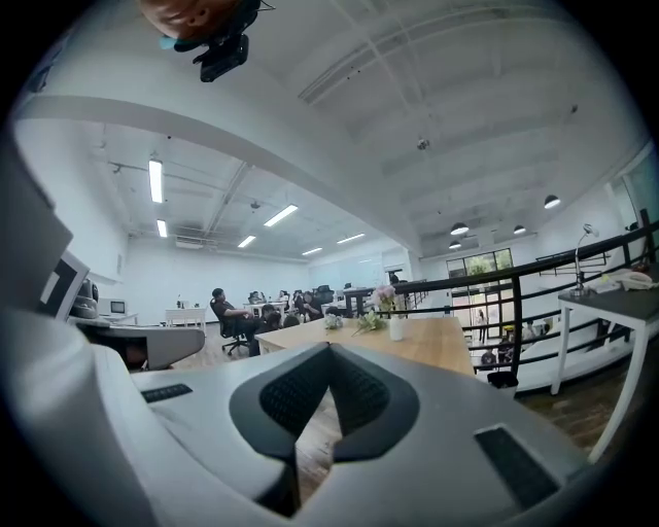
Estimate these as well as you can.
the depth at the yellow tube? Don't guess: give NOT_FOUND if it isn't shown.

NOT_FOUND

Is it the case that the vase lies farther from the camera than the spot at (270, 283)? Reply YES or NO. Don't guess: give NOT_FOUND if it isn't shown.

NO

